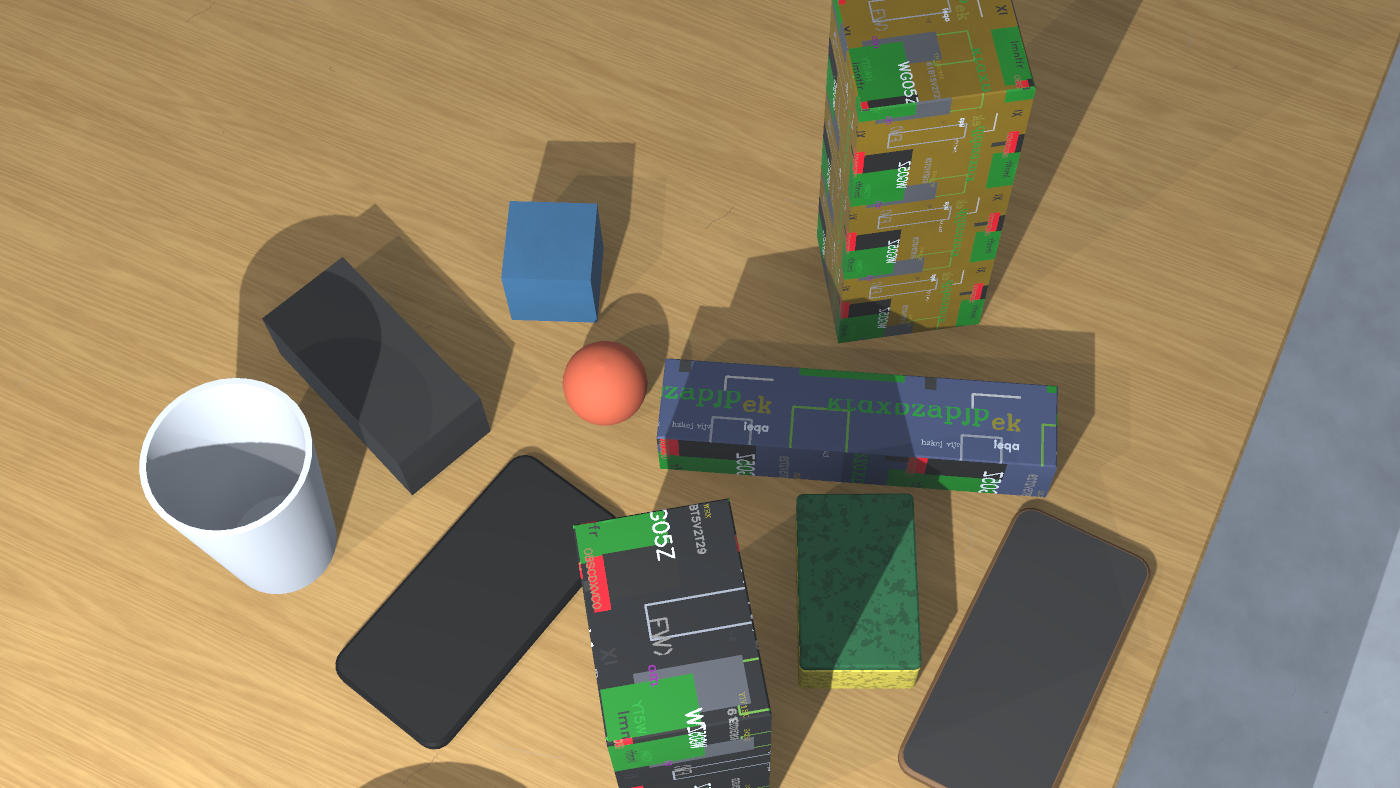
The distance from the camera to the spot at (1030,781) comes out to 84.1 cm.
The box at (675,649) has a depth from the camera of 71.5 cm.
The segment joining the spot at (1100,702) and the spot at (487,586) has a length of 30.0 cm.
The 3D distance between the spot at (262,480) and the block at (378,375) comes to 7.7 cm.
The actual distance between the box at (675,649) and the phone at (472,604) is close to 19.8 cm.
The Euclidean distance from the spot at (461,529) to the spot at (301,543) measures 8.6 cm.
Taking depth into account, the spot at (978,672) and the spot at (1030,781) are 5.6 cm apart.
